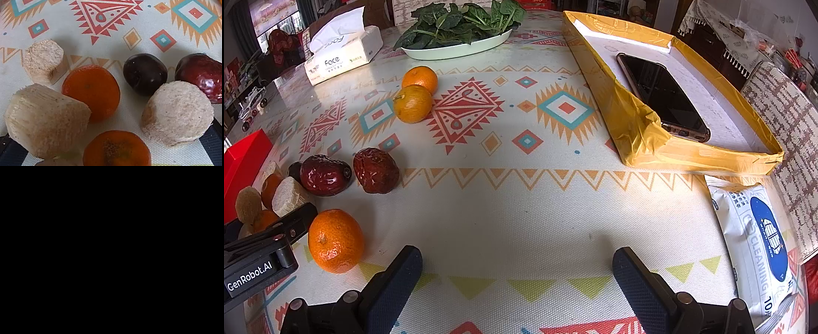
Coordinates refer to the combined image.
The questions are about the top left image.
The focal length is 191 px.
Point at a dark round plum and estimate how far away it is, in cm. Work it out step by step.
Pixel: (145, 73)
Endpoints: (130, 86), (158, 59)
Apparent span = sqrt((158 - 130)**2 + (86 - 59)**2) = 39 px
Real span ~ 2.4 cm
Distance = focal length * real span / apparent span = 191 * 2.4 / 39 = 11.8 cm
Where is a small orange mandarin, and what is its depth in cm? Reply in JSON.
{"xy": [117, 161], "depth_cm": 7.8}
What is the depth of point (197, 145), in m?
0.104
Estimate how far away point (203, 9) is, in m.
0.182
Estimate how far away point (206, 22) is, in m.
0.170
